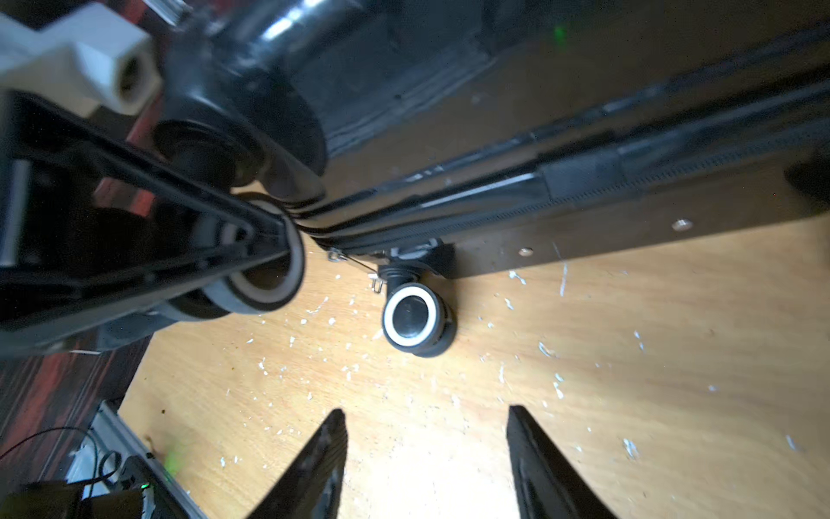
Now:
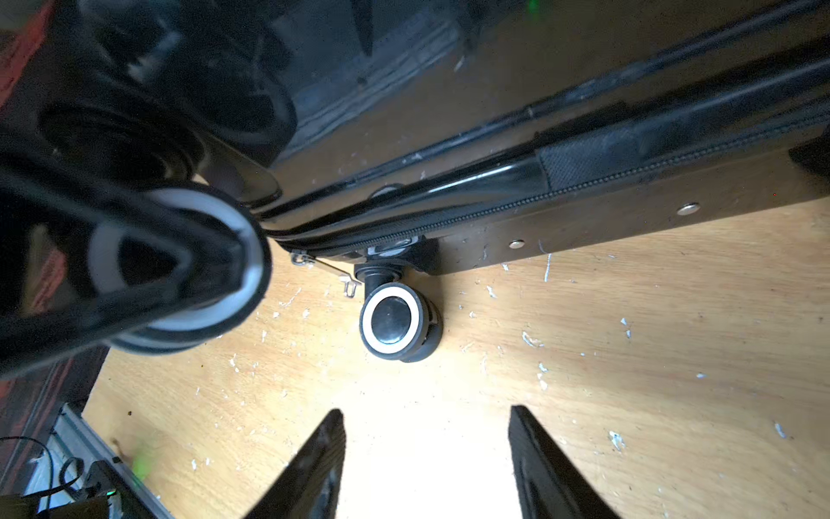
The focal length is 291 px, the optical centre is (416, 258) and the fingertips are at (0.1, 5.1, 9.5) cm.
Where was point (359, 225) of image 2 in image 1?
[387, 226]
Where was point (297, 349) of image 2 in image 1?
[323, 354]
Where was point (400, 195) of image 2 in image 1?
[423, 201]
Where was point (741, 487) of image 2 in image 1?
[753, 496]
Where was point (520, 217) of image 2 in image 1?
[526, 226]
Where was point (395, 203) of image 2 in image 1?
[418, 207]
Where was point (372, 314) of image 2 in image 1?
[393, 311]
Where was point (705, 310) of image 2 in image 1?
[715, 326]
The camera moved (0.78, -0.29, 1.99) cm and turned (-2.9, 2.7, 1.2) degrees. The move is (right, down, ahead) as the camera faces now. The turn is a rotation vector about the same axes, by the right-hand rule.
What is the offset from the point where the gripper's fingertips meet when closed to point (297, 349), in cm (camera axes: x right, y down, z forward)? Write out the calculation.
In image 1: (323, 354)
Lens distortion: small
Without the rotation = (323, 354) rotated by (2.9, -2.7, -1.2) degrees = (311, 341)
Shift in x = 311 - 297 = 14 px
Pixels from centre = 311 - 416 = -105 px
Depth = (focal length · move right - pixels from centre · move ahead) / shift = (291 · 0.78 - (-105) · 1.99) / 14 = (226.98 - (-208.95)) / 14 = 435.93 / 14 = 31.1 cm
Right of the camera ≈ -12.8 cm
Down from the camera ≈ 9.1 cm
From the fingertips = (right, down, depth) - fingertips = (-12.8, 9.1, 31.1) - (0.1, 5.1, 9.5) = (-12.9, 4.0, 21.6) cm
Between the fingers? no
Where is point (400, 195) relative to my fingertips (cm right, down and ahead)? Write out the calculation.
In image 1: (423, 201)
Lens distortion: small
Without the rotation = (423, 201) rotated by (2.9, -2.7, -1.2) degrees = (408, 186)
Shift in y = 186 - 195 = -9 px, too small to triangulate
Estimated depth ≈ 13.9 cm
Right of the camera ≈ -0.7 cm
Down from the camera ≈ -2.8 cm
From the fingertips = (right, down, depth) - fingertips = (-0.7, -2.8, 13.9) - (0.1, 5.1, 9.5) = (-0.8, -7.9, 4.4) cm
Between the fingers? no
